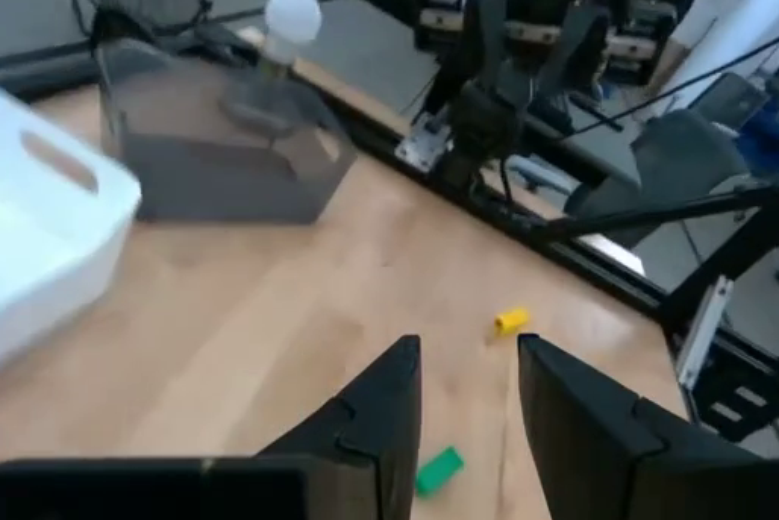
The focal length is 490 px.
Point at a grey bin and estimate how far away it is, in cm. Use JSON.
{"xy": [228, 138], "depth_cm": 51.0}
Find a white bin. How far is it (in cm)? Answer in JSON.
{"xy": [29, 231], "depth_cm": 32.8}
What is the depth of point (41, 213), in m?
0.327
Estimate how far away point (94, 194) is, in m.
0.308
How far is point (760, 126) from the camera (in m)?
4.557
